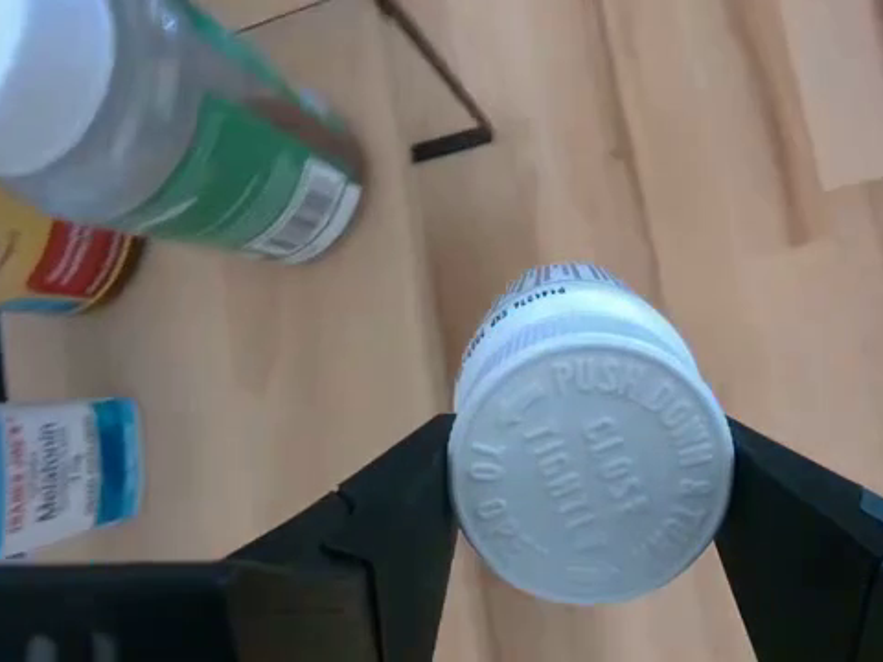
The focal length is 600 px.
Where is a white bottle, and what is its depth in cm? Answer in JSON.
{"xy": [43, 458], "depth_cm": 19.6}
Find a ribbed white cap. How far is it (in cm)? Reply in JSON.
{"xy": [30, 46], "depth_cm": 11.1}
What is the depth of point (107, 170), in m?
0.132
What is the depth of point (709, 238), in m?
0.330
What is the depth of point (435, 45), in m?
0.373
